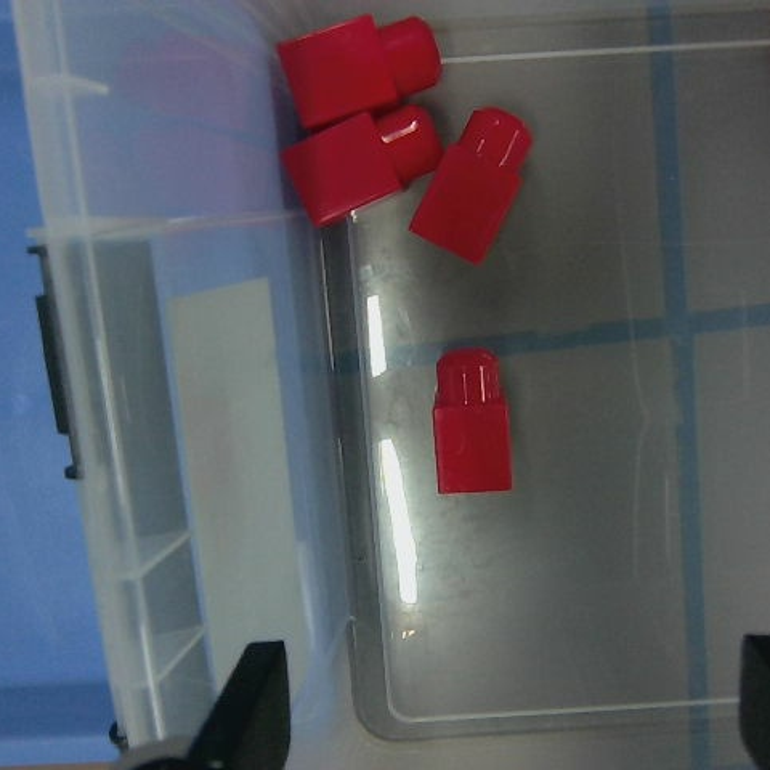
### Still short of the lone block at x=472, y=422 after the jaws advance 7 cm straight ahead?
yes

